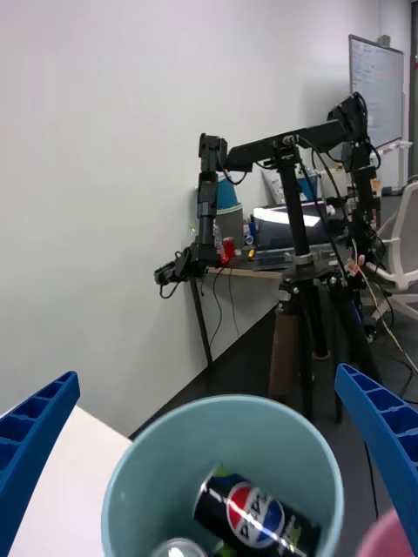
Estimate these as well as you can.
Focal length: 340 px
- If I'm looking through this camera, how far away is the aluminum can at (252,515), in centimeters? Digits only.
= 26.9
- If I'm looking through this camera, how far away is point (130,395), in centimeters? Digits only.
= 162.5
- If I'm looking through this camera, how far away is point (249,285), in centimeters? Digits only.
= 228.5
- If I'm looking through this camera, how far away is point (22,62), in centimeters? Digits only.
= 115.0
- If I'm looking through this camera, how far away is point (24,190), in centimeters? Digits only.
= 119.3
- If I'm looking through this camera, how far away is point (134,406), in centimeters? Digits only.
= 165.0
